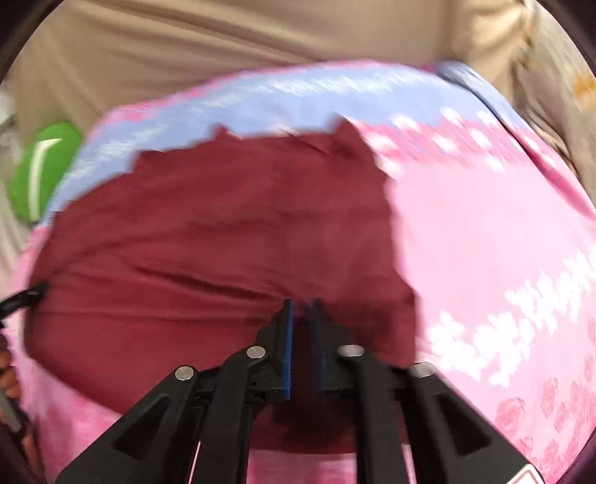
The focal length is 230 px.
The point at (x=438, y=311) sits 0.15 m from the camera.
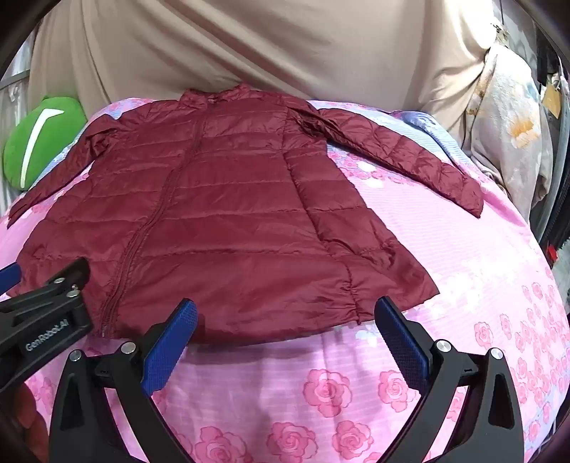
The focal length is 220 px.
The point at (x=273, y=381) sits 0.15 m from the camera.
